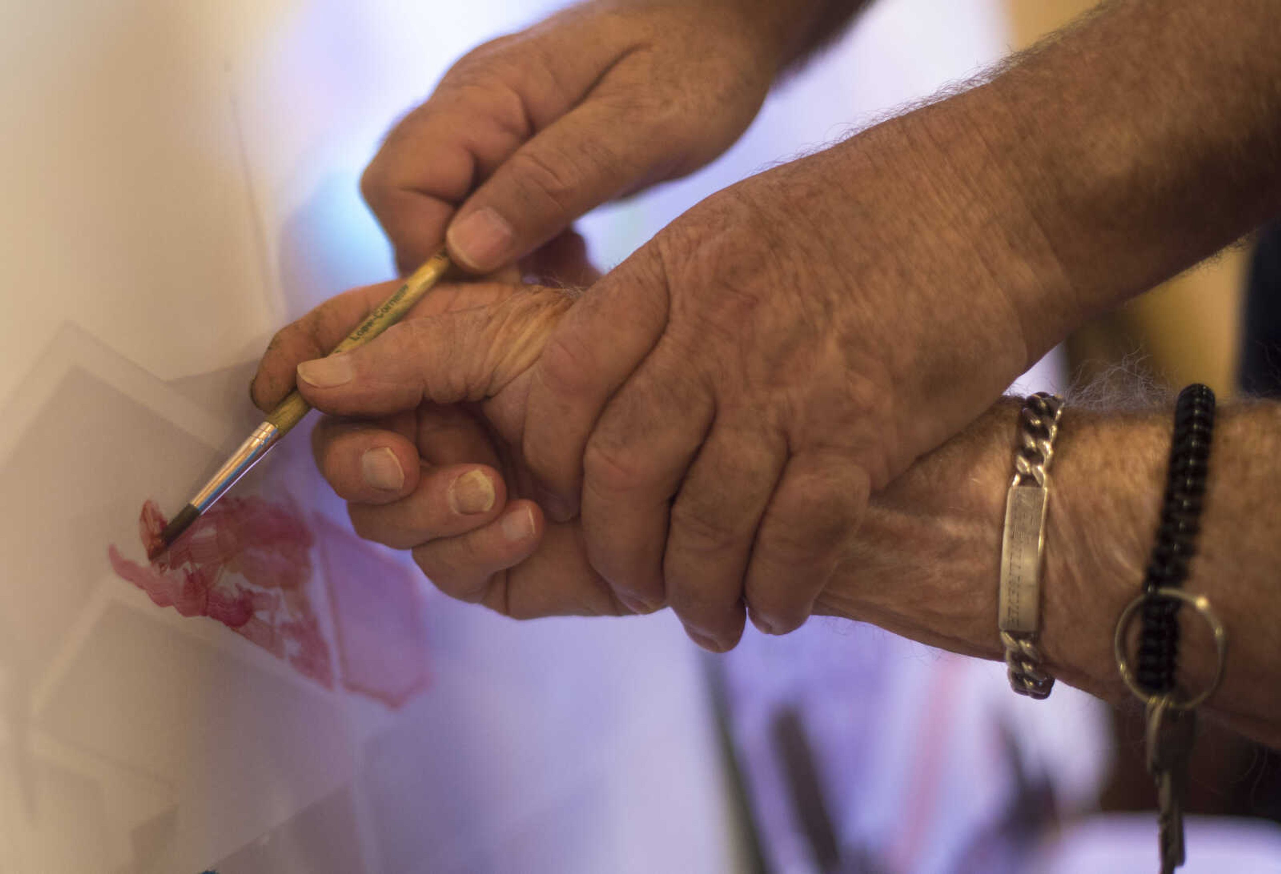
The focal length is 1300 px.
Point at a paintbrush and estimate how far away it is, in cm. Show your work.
Position in the image: (299, 404)
Edge pixels: (147, 556), (447, 253)
Apparent size = √((447 - 147)² + (556 - 253)²) = 426 px
Physical size ≈ 10.2 cm
Depth = focal length · physical size / apparent size = 1300 · 10.2 / 426 = 31.1 cm
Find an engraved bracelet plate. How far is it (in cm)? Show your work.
Position in the image: (1022, 558)
Edge pixels: (1017, 631), (1029, 483)
Apparent size = √((1029 - 1017)² + (631 - 483)²) = 148 px
Physical size ≈ 3.6 cm
Depth = focal length · physical size / apparent size = 1300 · 3.6 / 148 = 31.6 cm
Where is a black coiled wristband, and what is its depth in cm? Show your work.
Position in the image: (1175, 536)
Edge pixels: (1149, 692), (1198, 383)
Apparent size = √((1198 - 1149)² + (692 - 383)²) = 313 px
Physical size ≈ 7.0 cm
Depth = focal length · physical size / apparent size = 1300 · 7.0 / 313 = 29.1 cm
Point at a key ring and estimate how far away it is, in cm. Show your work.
Position in the image: (1203, 613)
Edge pixels: (1154, 589), (1192, 709)
Apparent size = √((1192 - 1154)² + (709 - 589)²) = 126 px
Physical size ≈ 2.8 cm
Depth = focal length · physical size / apparent size = 1300 · 2.8 / 126 = 28.9 cm
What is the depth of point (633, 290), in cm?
30.0
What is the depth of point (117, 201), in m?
0.299
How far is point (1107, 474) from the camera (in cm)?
30.8
